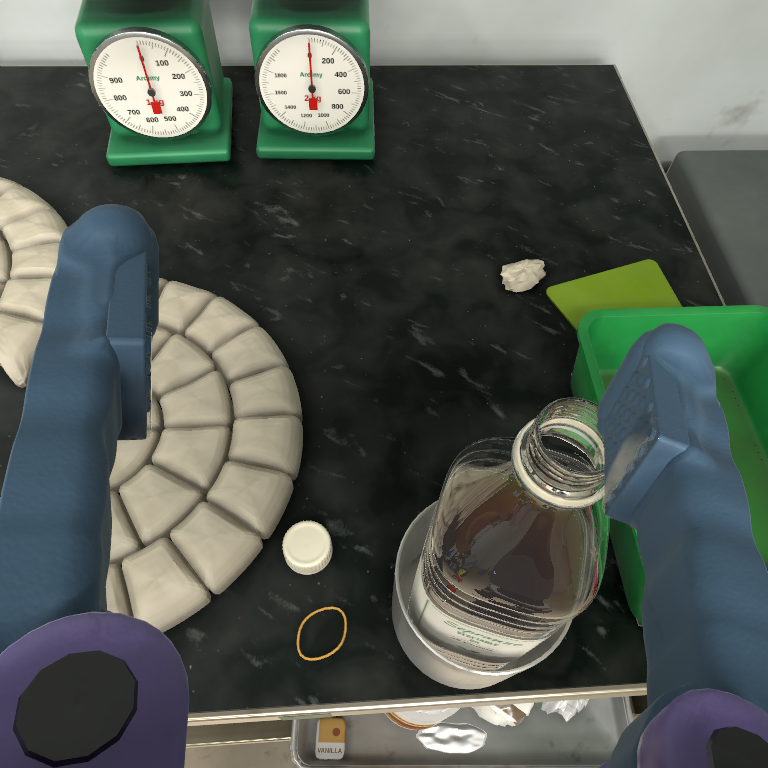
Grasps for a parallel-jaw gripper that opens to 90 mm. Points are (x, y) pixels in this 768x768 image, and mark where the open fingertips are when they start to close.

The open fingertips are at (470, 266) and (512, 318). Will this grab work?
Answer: No

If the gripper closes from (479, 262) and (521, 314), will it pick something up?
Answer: No

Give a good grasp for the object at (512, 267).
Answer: [[500, 254], [542, 305]]

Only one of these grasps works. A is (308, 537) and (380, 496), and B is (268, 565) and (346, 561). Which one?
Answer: B

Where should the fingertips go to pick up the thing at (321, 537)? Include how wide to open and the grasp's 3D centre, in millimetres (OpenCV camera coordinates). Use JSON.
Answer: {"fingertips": [[270, 561], [345, 540]], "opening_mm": 58, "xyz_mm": [-57, 125, 460]}

